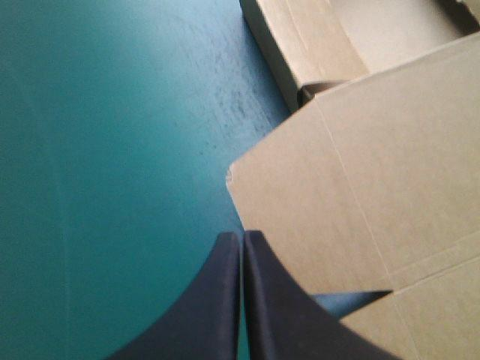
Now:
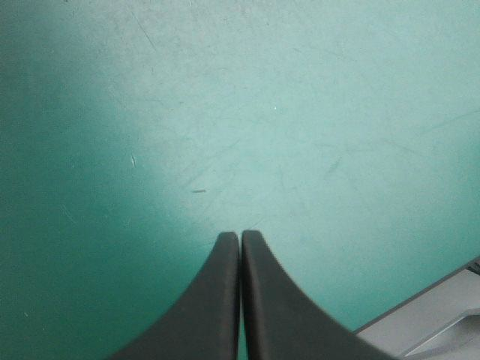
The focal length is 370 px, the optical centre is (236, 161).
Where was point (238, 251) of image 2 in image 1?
on the gripper
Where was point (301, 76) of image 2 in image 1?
[374, 207]
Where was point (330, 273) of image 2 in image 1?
out of view
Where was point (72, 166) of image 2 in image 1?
hidden
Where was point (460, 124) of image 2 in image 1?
out of view
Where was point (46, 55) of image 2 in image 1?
[190, 195]
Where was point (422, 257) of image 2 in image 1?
out of view
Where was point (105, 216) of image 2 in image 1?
hidden
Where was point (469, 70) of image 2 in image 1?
out of view
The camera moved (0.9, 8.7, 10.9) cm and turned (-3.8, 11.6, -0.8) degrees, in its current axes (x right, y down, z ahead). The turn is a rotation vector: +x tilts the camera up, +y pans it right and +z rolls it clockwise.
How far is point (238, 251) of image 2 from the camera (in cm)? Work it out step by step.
Match in image 1: it moves with the camera, so can't triangulate
Depth ~ 10.2 cm
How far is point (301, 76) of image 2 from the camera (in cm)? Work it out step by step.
Match in image 1: (374, 207)
Lens distortion: small
Without the rotation = (374, 207) rotated by (3.8, -11.6, 0.8) degrees = (293, 182)
Shift in y = 182 - 76 = 106 px
Pixels from centre = 182 - 161 = 21 px
Depth = (focal length * move down - pixels from centre * move ahead) / shift = (370 * 8.7 - 21 * 10.9) / 106 = (3219 - 228.9) / 106 = 2990.1 / 106 = 28.2 cm
